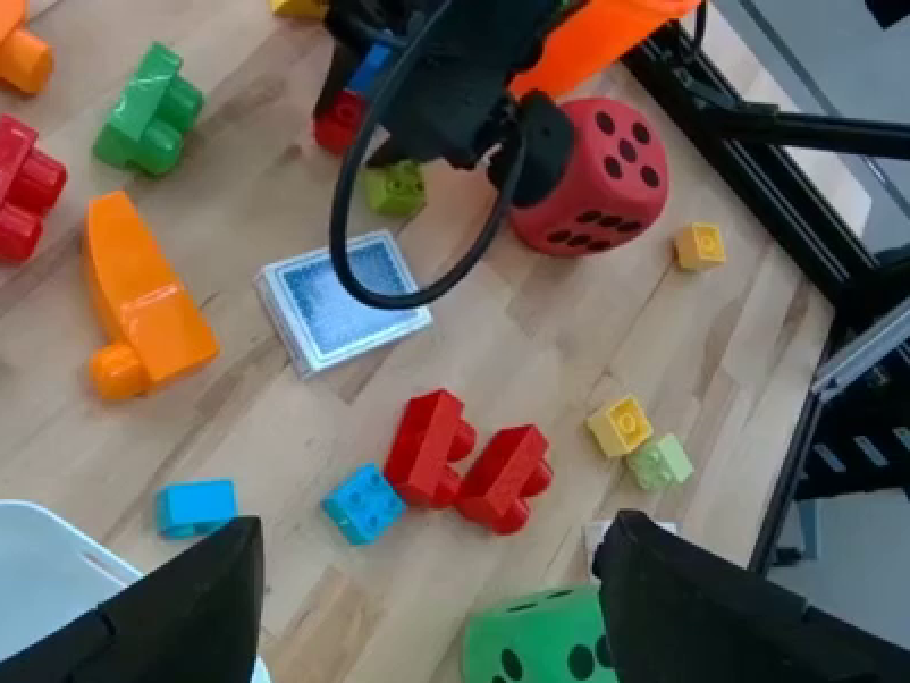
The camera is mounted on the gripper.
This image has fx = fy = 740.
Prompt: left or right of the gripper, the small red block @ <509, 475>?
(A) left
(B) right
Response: (B) right

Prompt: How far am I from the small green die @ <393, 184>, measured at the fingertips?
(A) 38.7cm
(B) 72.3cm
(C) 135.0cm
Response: (A) 38.7cm

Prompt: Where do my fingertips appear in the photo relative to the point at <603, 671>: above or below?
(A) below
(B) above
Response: (B) above

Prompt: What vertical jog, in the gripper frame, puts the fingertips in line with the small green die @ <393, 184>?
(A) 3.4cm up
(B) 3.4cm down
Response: (A) 3.4cm up

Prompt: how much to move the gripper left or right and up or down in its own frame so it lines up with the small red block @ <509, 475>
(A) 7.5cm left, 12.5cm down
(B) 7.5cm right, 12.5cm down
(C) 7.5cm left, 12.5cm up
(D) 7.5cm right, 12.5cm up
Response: (B) 7.5cm right, 12.5cm down

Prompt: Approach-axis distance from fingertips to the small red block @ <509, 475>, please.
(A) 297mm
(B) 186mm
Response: (A) 297mm

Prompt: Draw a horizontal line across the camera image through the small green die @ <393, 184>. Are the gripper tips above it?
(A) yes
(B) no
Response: (B) no

